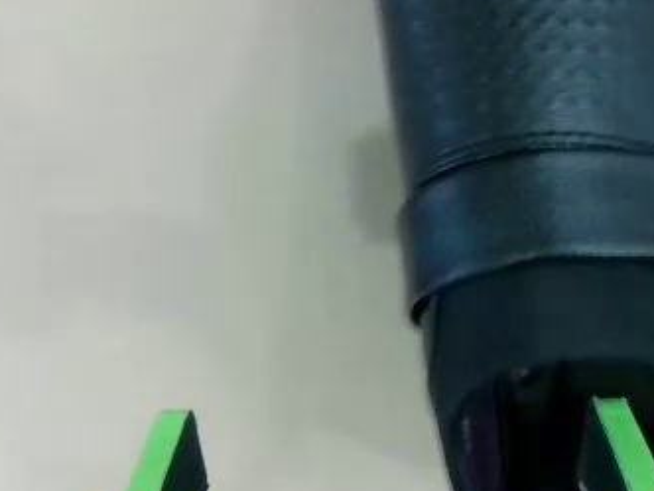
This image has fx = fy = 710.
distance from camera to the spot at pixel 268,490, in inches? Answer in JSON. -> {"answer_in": 11.4}
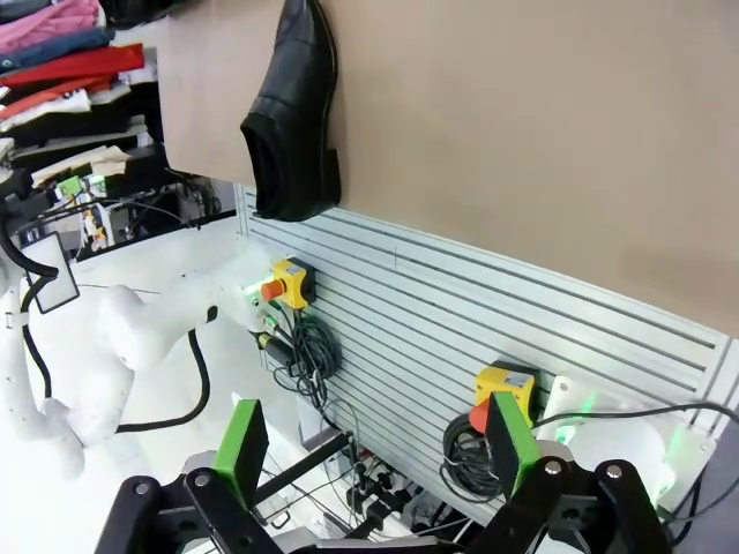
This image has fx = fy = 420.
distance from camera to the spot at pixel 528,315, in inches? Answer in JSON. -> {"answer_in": 20.4}
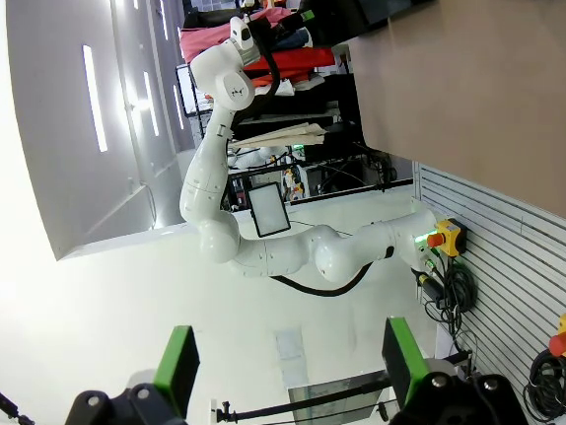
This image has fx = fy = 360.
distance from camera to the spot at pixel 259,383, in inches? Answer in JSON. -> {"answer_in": 82.6}
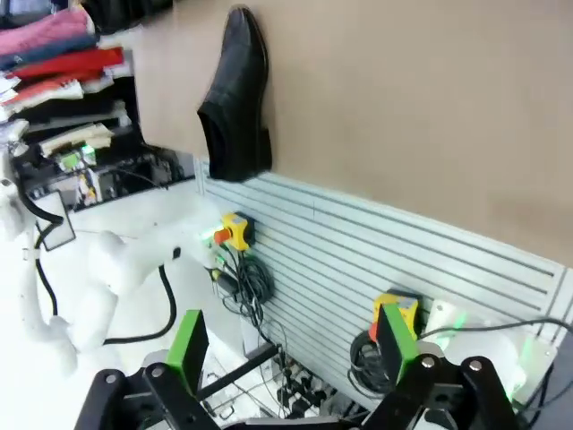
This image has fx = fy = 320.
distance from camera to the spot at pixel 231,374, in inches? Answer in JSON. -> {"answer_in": 25.9}
